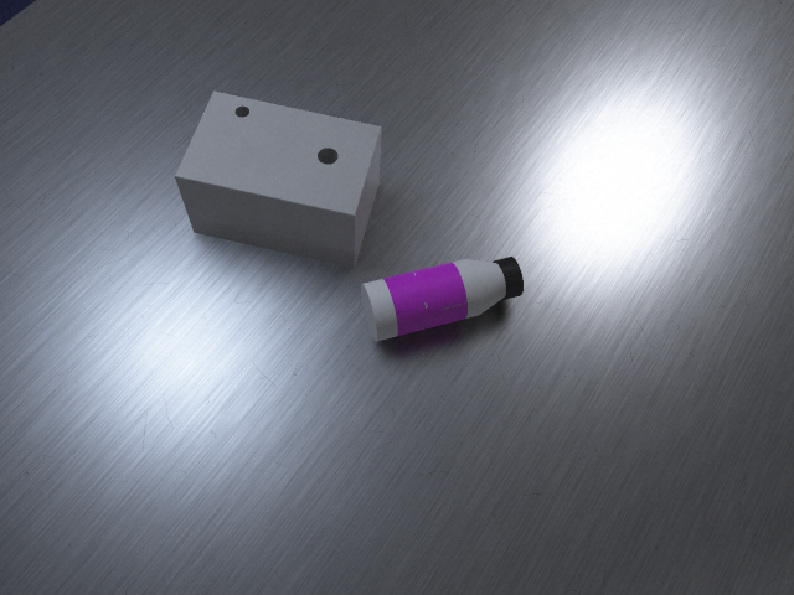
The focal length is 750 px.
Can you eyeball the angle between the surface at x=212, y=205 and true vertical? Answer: 0 deg
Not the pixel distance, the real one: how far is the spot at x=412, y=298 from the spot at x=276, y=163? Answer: 5 inches
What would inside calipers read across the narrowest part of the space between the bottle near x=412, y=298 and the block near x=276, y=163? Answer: 1 inch
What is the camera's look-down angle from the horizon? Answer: 62 deg
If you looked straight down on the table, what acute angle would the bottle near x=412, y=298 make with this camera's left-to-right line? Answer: 17 deg
